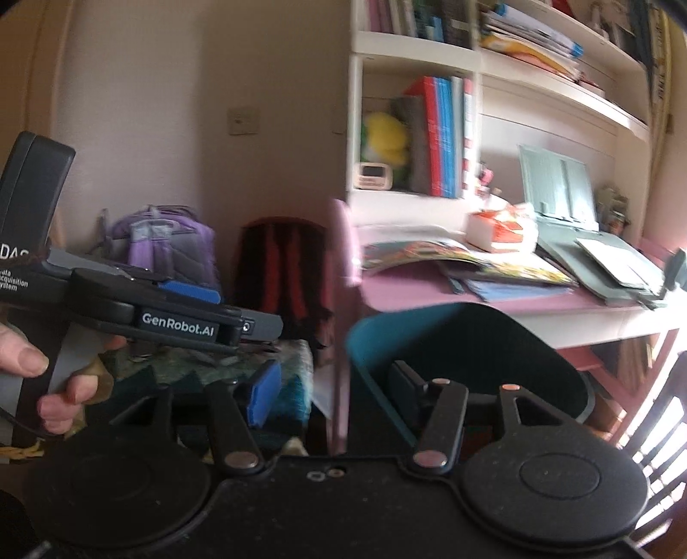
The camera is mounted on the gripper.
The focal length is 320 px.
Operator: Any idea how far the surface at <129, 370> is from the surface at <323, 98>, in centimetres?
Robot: 95.1 cm
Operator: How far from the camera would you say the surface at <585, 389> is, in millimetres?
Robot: 245 mm
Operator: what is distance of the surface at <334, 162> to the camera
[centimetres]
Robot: 85.8 cm
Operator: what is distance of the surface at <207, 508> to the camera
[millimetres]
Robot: 42 mm
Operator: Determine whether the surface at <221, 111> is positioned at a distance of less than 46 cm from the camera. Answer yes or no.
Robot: No
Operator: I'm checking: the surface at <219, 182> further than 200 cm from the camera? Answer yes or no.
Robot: No
